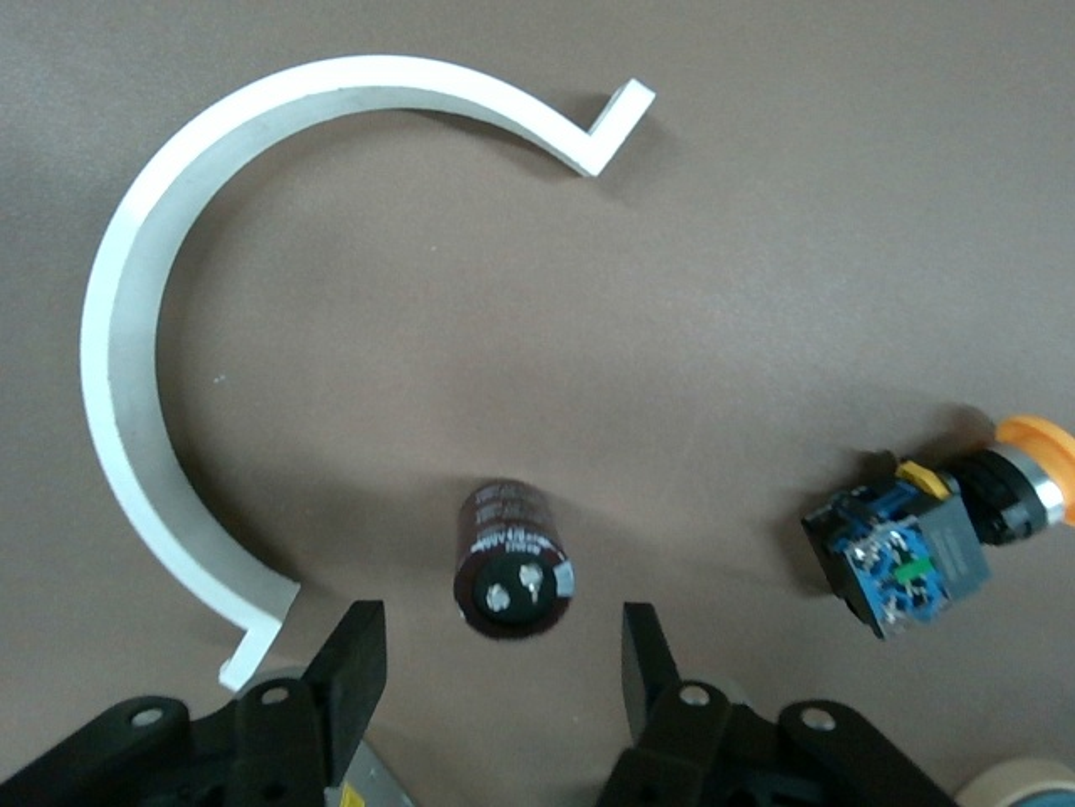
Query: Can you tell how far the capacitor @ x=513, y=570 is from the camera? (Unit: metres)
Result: 0.154
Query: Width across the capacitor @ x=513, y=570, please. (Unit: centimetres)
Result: 2.7
